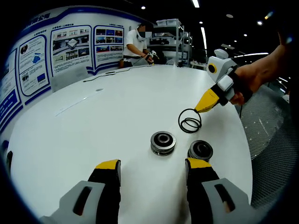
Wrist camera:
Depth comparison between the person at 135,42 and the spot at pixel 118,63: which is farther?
spot at pixel 118,63
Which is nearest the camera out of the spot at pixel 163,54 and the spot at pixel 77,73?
spot at pixel 77,73
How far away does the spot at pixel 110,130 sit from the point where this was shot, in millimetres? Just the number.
198
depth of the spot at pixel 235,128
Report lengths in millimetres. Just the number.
196
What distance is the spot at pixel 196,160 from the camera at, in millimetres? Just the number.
97
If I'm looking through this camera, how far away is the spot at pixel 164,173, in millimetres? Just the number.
124
